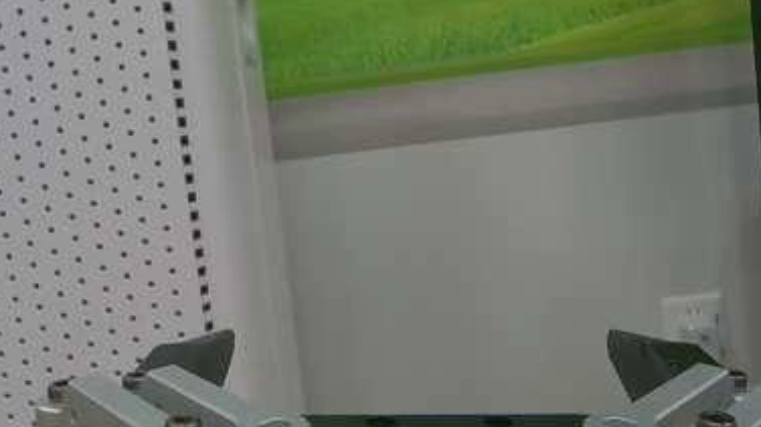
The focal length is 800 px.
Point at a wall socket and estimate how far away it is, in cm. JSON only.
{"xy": [691, 318], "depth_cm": 111.0}
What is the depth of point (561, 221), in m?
1.115
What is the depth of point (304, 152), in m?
1.113
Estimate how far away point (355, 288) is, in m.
1.128
